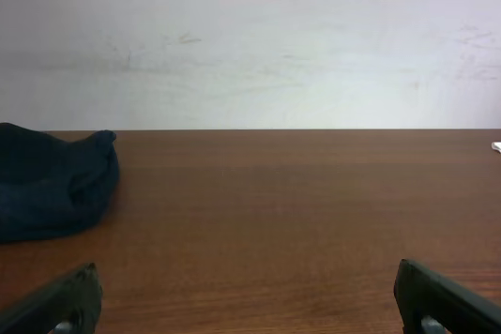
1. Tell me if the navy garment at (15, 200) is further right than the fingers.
nope
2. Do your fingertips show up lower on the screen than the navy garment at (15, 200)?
yep
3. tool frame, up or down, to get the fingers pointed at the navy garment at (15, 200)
down
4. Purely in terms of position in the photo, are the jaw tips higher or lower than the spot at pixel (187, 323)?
higher
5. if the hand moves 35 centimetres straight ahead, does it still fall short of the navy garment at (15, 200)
nope
